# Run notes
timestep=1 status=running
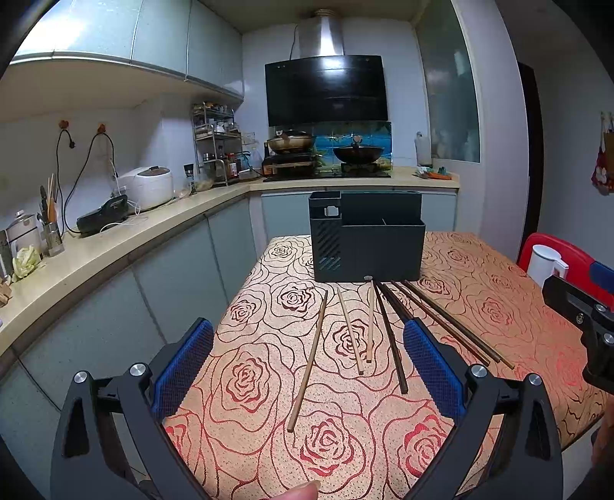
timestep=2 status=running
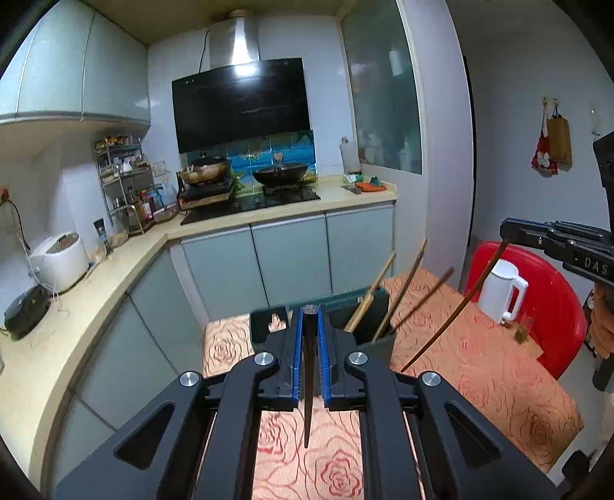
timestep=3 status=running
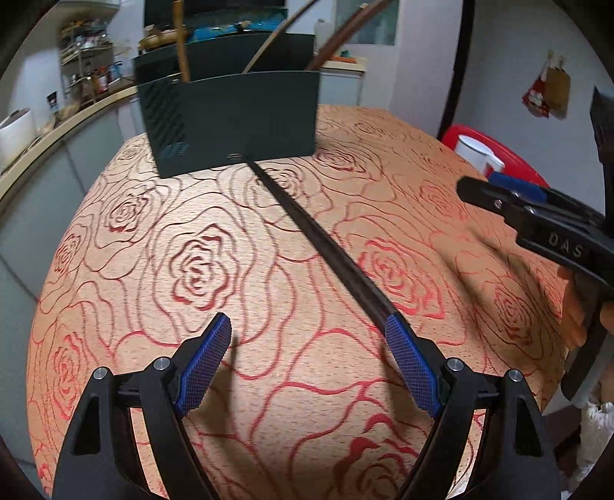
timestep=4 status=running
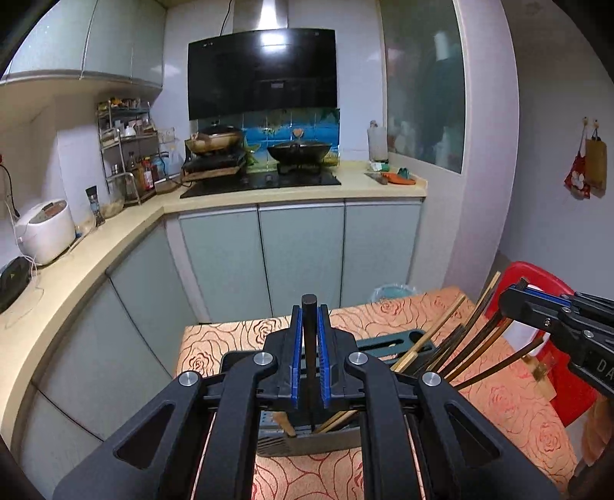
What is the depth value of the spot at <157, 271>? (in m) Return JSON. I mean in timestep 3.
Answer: {"answer_m": 0.157}
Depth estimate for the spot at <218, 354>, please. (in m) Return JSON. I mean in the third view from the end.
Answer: {"answer_m": 0.466}
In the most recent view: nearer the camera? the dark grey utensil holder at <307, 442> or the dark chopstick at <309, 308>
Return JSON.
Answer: {"answer": "dark chopstick"}
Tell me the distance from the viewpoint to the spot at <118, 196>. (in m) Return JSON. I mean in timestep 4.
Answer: {"answer_m": 0.897}
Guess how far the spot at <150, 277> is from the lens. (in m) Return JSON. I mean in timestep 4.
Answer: {"answer_m": 0.786}
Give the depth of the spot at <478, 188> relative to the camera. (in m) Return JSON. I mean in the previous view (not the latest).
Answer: {"answer_m": 0.118}
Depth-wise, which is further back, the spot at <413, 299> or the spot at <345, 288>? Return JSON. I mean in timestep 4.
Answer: {"answer": "spot at <345, 288>"}
